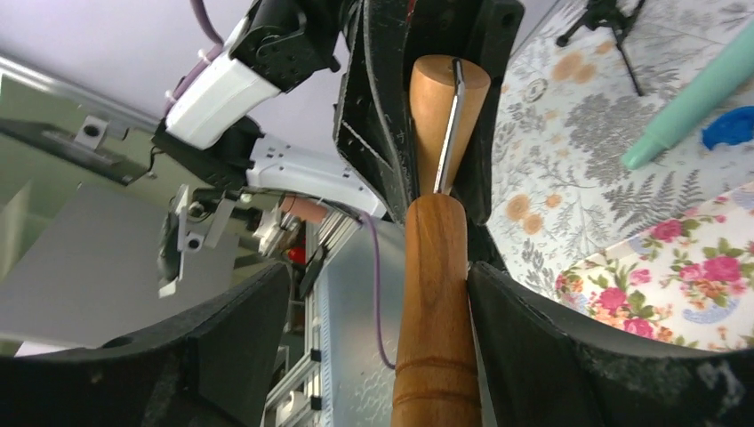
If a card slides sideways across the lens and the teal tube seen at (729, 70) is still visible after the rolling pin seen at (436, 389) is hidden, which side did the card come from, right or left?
left
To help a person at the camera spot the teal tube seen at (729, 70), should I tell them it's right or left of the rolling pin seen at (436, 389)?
right
